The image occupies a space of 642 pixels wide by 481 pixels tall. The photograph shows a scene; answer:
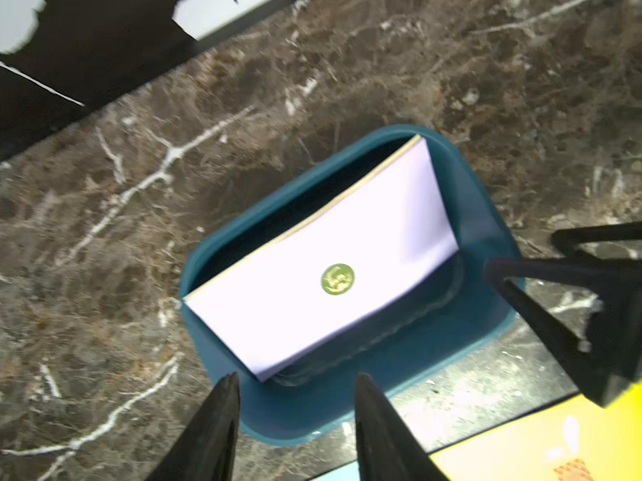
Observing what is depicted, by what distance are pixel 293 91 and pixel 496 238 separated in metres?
0.226

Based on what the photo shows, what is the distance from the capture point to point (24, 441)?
26.9 cm

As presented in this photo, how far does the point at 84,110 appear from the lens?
28.6 cm

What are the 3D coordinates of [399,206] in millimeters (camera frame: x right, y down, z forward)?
(61, -25, 220)

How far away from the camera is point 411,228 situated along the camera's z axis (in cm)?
23.3

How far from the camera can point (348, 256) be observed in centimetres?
22.6

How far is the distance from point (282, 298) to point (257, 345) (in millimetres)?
52

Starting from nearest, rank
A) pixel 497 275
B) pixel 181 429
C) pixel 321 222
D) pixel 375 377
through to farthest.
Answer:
1. pixel 497 275
2. pixel 321 222
3. pixel 375 377
4. pixel 181 429

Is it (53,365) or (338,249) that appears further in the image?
(53,365)

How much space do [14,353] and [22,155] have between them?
21.7 centimetres

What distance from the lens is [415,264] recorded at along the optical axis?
0.831 feet

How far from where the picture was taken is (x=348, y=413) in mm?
215

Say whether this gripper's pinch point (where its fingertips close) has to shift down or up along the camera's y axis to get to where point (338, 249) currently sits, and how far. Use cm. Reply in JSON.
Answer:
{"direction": "up", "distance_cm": 4.2}

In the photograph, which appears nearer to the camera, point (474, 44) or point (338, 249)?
point (338, 249)

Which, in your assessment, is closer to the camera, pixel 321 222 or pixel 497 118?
pixel 321 222

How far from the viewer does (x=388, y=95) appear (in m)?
0.281

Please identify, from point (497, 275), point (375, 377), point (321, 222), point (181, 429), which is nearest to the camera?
point (497, 275)

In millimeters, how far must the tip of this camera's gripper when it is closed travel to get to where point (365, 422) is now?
27

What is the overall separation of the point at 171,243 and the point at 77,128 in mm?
175

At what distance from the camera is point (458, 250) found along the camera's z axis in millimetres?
262

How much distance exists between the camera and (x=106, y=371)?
0.272 m

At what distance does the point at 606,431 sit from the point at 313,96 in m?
0.391

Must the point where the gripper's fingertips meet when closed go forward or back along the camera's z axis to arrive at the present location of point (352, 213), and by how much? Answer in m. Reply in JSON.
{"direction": "forward", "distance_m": 0.113}

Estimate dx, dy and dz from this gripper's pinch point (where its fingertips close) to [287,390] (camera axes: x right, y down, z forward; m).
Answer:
(-0.022, 0.087, 0.165)

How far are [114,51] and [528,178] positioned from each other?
0.446m

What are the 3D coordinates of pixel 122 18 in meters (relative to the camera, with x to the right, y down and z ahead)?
(-0.202, -0.212, 0.248)

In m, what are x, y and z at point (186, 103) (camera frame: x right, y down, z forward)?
(-0.150, -0.143, 0.283)
